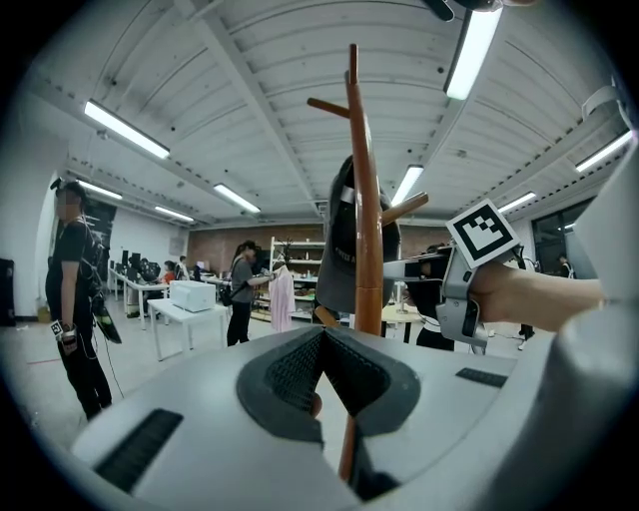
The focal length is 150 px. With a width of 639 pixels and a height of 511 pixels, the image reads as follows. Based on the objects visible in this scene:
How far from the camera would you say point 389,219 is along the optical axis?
0.180 m

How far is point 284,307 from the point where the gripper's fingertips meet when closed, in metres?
2.160

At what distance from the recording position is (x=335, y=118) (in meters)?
1.322

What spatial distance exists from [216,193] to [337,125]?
2.717 metres

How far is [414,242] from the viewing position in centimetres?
346.3

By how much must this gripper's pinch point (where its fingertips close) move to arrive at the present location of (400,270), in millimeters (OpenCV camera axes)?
(108, -28, 95)

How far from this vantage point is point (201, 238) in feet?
13.899

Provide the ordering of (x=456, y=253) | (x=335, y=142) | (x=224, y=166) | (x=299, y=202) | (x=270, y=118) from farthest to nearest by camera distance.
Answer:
(x=299, y=202)
(x=224, y=166)
(x=335, y=142)
(x=270, y=118)
(x=456, y=253)

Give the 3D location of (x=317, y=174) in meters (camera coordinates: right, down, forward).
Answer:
(-0.076, -1.365, 2.421)

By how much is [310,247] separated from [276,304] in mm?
1756

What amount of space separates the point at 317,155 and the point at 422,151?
149.7 centimetres

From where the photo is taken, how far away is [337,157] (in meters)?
1.983

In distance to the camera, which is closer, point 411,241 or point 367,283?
point 367,283

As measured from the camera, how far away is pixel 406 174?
170.3 cm

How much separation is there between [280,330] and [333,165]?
104.77 inches

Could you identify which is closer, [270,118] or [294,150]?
[270,118]

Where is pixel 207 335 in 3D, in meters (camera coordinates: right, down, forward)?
(-1.944, 1.410, 2.020)

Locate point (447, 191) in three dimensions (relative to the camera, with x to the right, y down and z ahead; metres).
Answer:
(2.577, -1.272, 2.419)

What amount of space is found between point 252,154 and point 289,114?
2.914 ft

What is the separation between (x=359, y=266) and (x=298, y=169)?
7.800 feet

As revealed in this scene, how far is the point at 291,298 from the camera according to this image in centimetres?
207.6

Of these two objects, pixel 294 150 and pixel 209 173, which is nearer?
pixel 294 150

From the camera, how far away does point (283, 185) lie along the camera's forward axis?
274.9 cm

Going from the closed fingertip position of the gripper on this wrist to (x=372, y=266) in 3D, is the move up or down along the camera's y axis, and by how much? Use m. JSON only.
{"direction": "up", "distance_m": 0.038}

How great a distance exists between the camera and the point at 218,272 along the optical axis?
4028mm

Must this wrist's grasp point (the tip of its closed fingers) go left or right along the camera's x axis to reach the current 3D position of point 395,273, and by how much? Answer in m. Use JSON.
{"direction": "right", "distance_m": 0.103}

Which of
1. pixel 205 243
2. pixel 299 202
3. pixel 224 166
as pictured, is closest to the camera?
pixel 224 166
